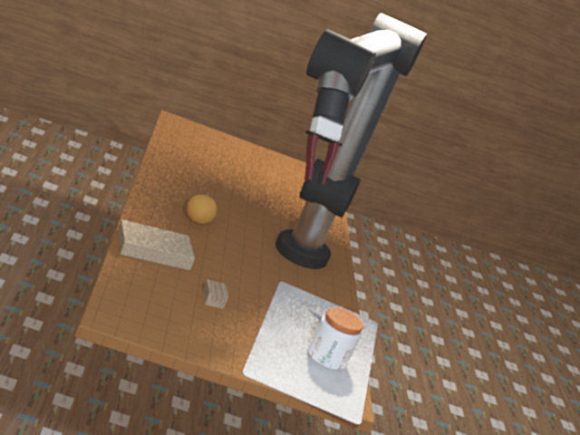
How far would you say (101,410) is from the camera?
2871mm

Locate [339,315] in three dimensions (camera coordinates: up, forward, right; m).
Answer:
(-0.204, 2.110, 0.102)

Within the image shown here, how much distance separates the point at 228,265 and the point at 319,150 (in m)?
2.538

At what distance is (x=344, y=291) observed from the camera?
248.2cm

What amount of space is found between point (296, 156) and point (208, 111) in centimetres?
48.1

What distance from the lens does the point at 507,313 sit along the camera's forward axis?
15.188ft

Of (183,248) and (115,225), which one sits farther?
(115,225)

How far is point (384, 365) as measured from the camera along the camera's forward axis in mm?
3742

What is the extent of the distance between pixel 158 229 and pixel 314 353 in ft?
1.576

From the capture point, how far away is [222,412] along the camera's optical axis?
3.087 m

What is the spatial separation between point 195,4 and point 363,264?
1.359m

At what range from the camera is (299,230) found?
2.521 meters

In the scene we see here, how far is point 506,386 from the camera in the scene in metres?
3.966

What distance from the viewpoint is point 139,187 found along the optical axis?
2568 millimetres

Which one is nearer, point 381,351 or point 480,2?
point 381,351

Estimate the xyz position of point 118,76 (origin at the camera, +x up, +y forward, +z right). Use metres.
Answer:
(0.629, 4.544, -0.766)

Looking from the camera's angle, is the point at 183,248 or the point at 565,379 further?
the point at 565,379
